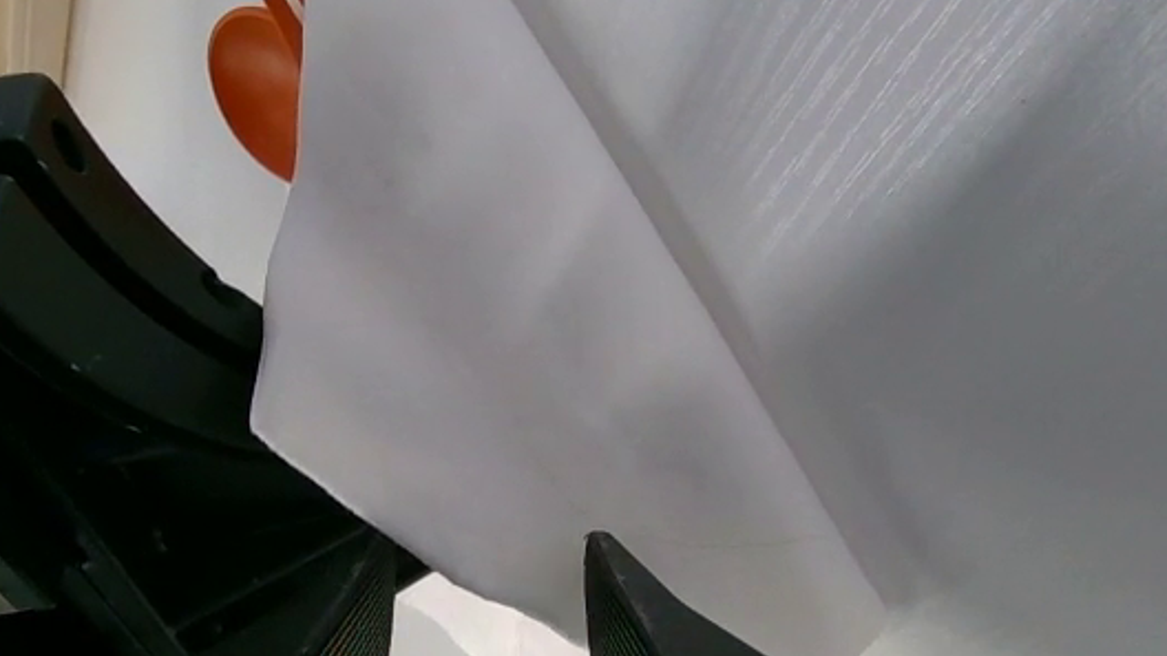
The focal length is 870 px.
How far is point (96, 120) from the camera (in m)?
0.32
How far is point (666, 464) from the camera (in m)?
0.16
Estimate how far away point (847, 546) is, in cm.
14.9
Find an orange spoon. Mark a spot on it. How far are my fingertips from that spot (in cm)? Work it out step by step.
Where the fingertips would meet: at (484, 547), depth ≈ 14.9 cm
Orange spoon: at (255, 69), depth ≈ 19.7 cm
Forward = object depth − fingertip depth = 19.7 − 14.9 = 4.8 cm
Right of the fingertips ≈ -5.3 cm
Down from the fingertips ≈ -10.4 cm
Total distance = √(forward² + right² + down²) = √(4.8² + (-5.3)² + (-10.4)²) = 12.6 cm
